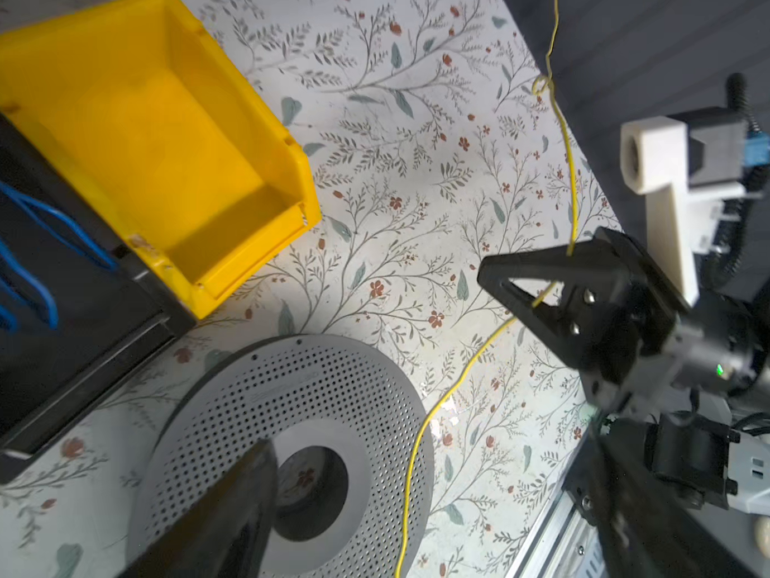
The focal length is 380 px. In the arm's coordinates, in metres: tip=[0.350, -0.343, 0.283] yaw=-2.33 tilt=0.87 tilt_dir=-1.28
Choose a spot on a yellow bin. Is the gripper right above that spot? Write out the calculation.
Yellow bin: pixel (117, 85)
Where the gripper would land: (282, 390)
Error right in the image: about -0.129 m
Error up in the image: about 0.207 m
Image right, in the arm's axes = (cos(yaw), sin(yaw)) = (cos(-2.33), sin(-2.33)) = (-0.688, -0.725)
Image up, in the arm's axes = (-sin(yaw), cos(yaw)) = (0.725, -0.688)
Move = error right * image right + error up * image up = -0.129 * (-0.688, -0.725) + 0.207 * (0.725, -0.688) = (0.239, -0.049) m
Target = tip + move = (0.350, -0.343) + (0.239, -0.049) = (0.589, -0.392) m
Distance to move = sqrt(0.239^2 + (-0.049)^2) = 0.244 m
Lined up (within 0.02 m)? 0.244 >= 0.02, so no
